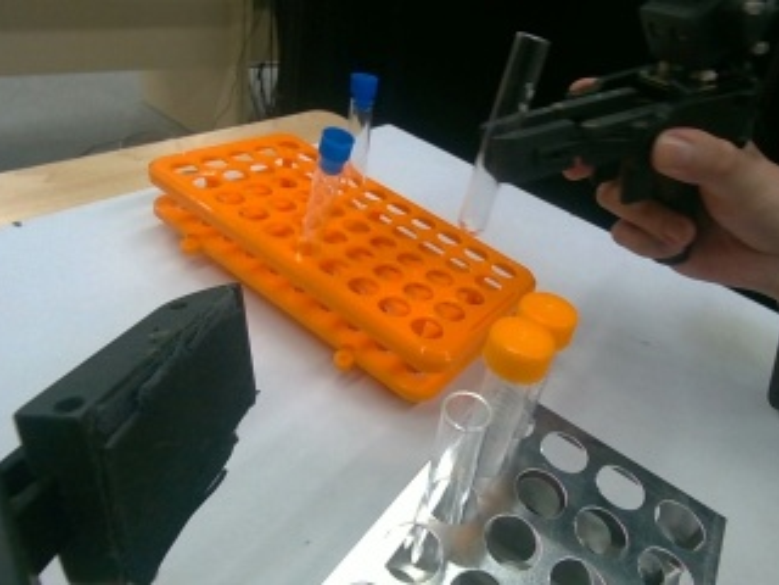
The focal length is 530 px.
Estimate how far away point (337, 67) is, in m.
1.413
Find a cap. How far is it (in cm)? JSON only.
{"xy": [522, 344], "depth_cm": 16.0}
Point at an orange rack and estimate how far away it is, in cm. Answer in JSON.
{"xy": [395, 286], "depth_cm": 30.3}
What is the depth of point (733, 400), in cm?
37.2
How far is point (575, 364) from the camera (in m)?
0.366
